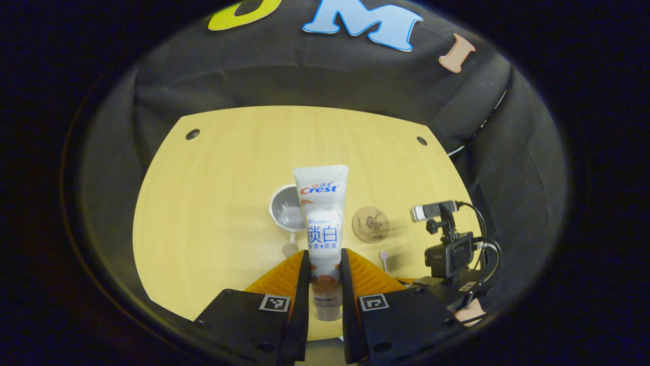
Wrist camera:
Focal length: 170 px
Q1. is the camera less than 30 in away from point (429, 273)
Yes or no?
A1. yes

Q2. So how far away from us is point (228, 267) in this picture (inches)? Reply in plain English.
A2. The range from the camera to point (228, 267) is 9.3 in.

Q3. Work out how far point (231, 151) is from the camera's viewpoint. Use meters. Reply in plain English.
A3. In camera coordinates, point (231, 151) has a depth of 0.397 m.

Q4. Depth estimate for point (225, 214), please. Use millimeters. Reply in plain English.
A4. Point (225, 214) appears at a camera distance of 297 mm.

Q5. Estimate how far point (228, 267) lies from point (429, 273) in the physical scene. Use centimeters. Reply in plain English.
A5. Point (429, 273) and point (228, 267) sit about 47.6 cm from each other.

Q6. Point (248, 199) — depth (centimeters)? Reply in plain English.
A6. Point (248, 199) sits 32.9 cm from the camera.

